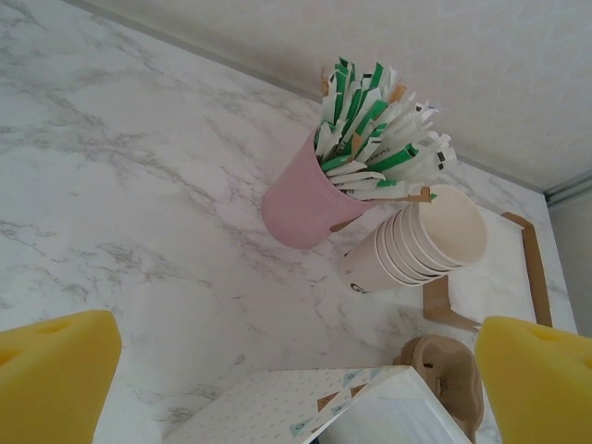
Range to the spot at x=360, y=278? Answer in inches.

18.1

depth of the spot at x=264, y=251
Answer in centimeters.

47.7

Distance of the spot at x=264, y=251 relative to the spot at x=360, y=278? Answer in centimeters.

13.0

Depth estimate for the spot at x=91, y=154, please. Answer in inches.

17.0

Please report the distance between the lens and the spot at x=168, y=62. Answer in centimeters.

52.9

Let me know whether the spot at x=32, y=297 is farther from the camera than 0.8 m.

No.

